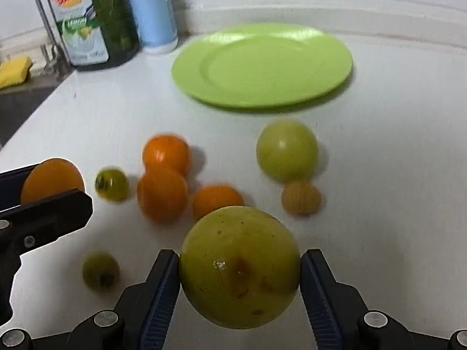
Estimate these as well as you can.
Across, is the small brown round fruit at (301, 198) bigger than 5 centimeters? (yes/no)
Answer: no
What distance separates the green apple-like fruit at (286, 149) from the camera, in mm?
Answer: 238 millimeters
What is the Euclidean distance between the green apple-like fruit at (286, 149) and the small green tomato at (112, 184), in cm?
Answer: 14.1 centimeters
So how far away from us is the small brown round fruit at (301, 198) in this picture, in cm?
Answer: 22.5 centimeters
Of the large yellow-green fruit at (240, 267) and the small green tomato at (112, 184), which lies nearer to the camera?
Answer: the large yellow-green fruit
